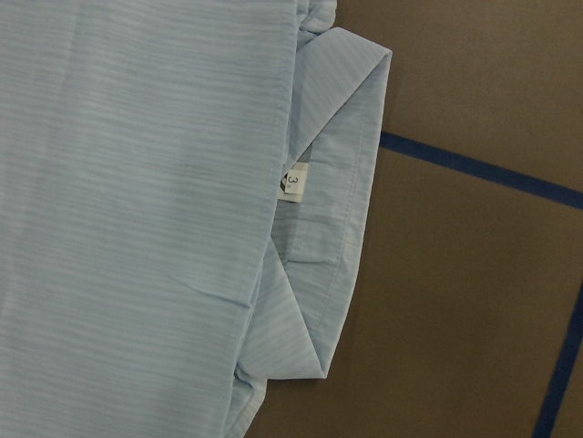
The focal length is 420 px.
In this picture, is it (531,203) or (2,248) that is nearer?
(531,203)

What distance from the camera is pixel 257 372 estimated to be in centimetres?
24.8

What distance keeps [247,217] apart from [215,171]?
36 mm

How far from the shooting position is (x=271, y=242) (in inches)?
10.09

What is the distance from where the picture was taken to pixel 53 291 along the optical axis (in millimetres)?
265

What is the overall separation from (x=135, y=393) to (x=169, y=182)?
131mm

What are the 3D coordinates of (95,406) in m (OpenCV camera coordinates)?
(-0.122, 0.116, 0.259)

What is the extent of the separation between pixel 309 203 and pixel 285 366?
9.7cm

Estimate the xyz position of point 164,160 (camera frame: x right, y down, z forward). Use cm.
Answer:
(-8.0, -3.6, 26.4)

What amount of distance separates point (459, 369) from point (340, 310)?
0.253 feet

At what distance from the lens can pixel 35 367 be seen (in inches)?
10.35

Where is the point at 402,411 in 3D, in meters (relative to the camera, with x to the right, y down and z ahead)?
(0.065, 0.114, 0.248)

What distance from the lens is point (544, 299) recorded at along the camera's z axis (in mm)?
246

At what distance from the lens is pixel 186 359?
25.6cm

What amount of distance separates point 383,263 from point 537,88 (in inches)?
5.53

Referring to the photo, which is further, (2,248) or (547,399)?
(2,248)

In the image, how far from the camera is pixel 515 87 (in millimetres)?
254

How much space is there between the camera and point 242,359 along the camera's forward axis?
24.9 cm

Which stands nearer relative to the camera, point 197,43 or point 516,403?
point 516,403

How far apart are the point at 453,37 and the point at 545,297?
6.48 inches

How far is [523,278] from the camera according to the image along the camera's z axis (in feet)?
0.811
